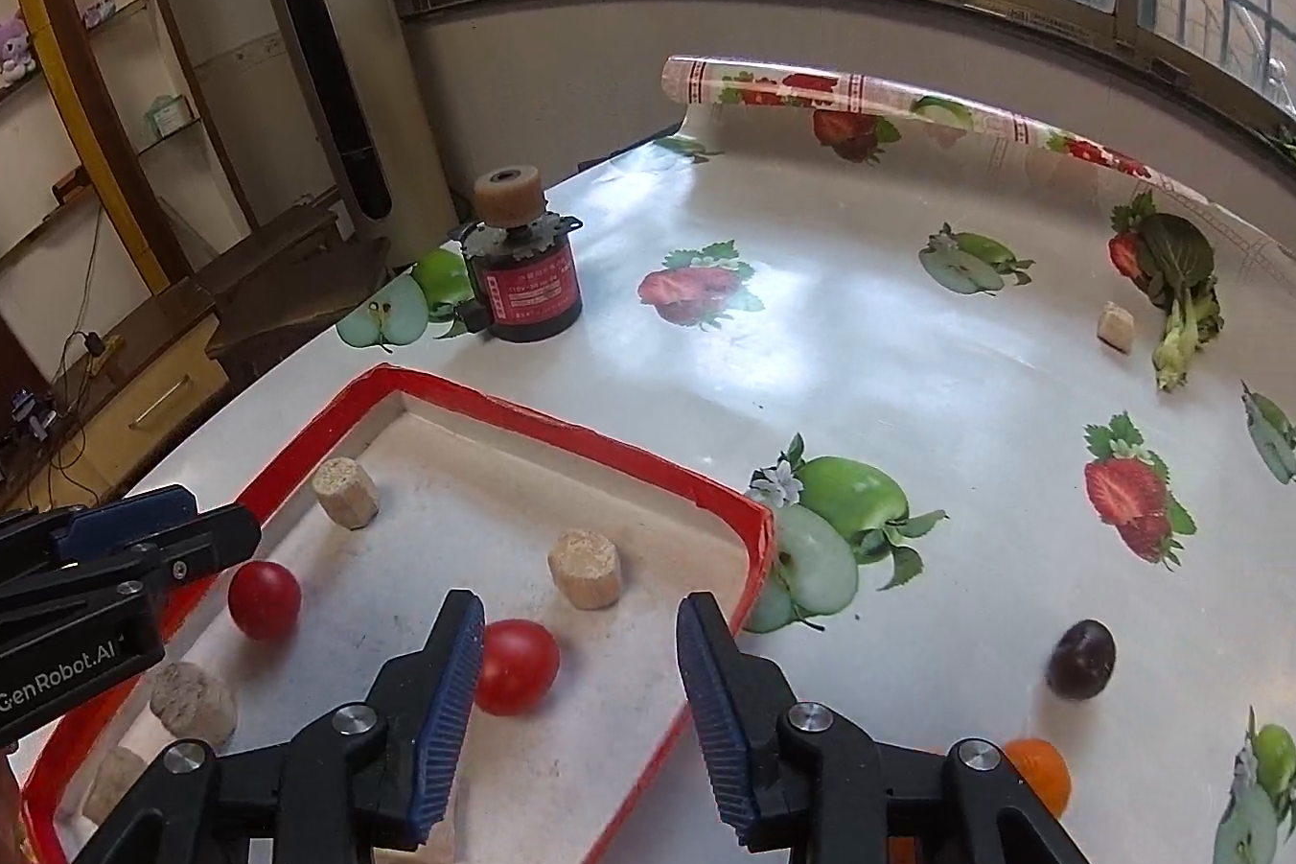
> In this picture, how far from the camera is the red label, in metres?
The camera is 0.299 m from the red label.
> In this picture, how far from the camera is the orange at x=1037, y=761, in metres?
The camera is 0.111 m from the orange at x=1037, y=761.
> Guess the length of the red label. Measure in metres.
Somewhere around 0.048 m.
